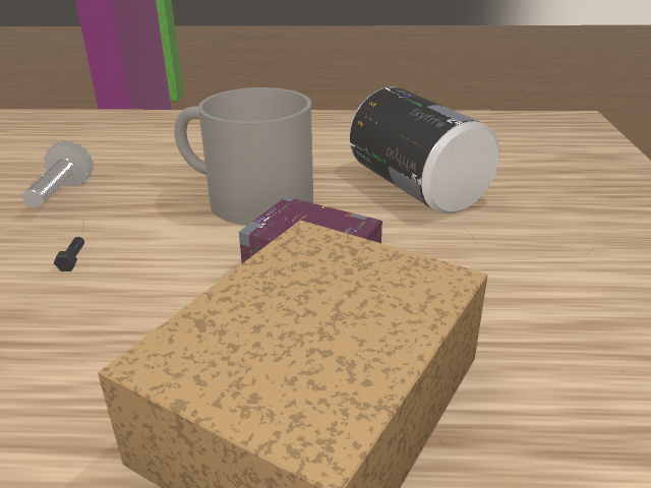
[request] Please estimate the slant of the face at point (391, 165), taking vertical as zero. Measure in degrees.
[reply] 6 degrees.
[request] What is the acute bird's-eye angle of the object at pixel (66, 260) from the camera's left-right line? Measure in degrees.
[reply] 90 degrees.
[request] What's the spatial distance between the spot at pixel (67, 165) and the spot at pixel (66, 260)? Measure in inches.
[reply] 5.3 inches.
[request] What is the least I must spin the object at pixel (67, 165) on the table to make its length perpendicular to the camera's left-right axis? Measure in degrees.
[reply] 3 degrees.
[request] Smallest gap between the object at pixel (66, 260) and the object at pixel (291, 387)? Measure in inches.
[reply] 5.9 inches.
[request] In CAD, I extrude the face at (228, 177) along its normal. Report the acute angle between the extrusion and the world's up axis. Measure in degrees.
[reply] 90 degrees.
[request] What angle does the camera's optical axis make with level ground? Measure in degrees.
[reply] 31 degrees.
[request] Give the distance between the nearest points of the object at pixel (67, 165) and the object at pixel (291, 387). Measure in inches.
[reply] 8.9 inches.
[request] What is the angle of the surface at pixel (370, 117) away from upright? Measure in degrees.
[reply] 37 degrees.
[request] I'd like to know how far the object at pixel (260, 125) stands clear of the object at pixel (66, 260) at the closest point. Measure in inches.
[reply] 3.9 inches.
